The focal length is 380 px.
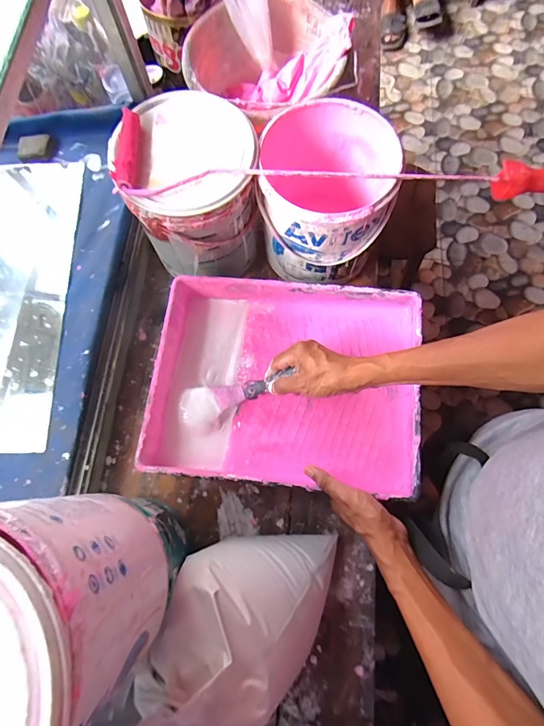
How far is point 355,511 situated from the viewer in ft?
1.389

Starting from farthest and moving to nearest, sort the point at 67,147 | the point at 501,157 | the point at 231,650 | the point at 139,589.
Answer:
the point at 501,157 > the point at 67,147 > the point at 231,650 > the point at 139,589

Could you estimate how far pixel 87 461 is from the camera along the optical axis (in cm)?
53.3

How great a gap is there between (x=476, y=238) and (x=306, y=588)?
1.465m

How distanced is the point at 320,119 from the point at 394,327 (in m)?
0.304

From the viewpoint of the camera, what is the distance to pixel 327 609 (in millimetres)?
510

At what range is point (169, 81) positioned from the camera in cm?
70.6

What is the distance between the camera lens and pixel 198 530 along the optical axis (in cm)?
54.1

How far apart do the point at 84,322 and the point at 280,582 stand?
1.457 ft

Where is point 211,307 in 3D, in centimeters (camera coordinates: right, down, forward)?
(-9.6, -8.9, 60.4)

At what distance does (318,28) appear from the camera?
0.604 metres

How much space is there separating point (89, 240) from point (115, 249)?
7.2 centimetres

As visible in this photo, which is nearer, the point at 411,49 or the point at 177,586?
the point at 177,586

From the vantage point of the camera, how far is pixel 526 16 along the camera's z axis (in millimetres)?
1817

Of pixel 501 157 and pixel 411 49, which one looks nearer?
pixel 501 157

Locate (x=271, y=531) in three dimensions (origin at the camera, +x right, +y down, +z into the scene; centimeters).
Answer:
(-0.1, 23.5, 53.3)

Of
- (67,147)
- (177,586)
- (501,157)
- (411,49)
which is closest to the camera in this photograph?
(177,586)

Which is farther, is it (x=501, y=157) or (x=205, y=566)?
(x=501, y=157)

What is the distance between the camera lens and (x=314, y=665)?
49.0cm

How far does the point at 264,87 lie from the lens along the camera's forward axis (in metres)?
0.633

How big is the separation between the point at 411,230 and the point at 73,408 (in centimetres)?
91.2

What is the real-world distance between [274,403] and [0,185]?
34.15 inches

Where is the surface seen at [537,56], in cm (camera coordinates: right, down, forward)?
(120.2, -138.5, 172.6)
